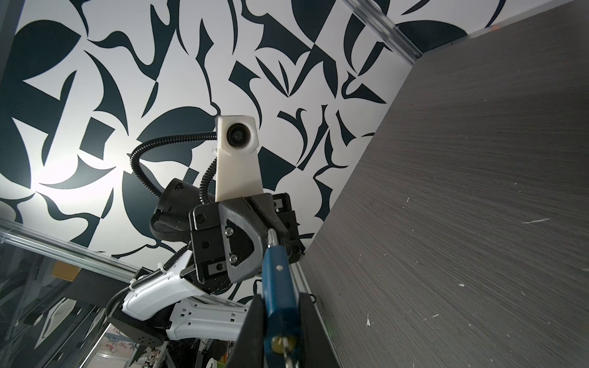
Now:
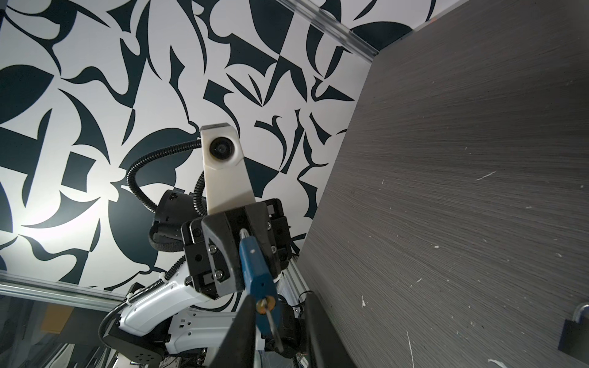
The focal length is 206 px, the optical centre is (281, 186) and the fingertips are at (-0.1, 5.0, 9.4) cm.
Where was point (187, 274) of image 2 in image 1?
[184, 266]
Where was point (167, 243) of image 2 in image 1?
[168, 232]
